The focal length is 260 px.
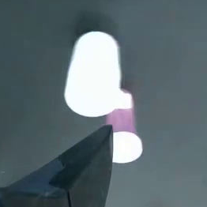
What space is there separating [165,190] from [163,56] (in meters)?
0.197

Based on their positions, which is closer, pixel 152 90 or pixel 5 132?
pixel 152 90

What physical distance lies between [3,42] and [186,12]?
0.141 meters

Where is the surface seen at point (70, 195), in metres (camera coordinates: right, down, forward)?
(-0.007, 0.021, 0.061)

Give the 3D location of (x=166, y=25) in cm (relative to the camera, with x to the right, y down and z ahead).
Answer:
(4.8, -6.1, 19.0)

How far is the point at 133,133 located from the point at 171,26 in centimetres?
8.8

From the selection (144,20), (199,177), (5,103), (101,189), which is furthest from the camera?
(199,177)

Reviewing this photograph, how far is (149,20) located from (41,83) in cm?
10.6

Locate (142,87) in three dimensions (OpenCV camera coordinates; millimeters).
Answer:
(36, -15, 227)

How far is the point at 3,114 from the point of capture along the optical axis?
252mm

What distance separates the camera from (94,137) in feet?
0.309

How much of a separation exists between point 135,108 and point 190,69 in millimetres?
63

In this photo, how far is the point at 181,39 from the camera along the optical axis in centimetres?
19.7

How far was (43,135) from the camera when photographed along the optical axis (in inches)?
10.58

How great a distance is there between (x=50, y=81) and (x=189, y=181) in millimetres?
213

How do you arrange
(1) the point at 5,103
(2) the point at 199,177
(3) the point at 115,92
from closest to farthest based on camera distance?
(3) the point at 115,92, (1) the point at 5,103, (2) the point at 199,177

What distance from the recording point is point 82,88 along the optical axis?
0.158m

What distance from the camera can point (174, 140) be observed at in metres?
0.270

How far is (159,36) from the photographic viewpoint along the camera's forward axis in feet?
0.644

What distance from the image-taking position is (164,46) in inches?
7.92

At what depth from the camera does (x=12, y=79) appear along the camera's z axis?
227 mm

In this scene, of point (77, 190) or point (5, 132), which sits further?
point (5, 132)
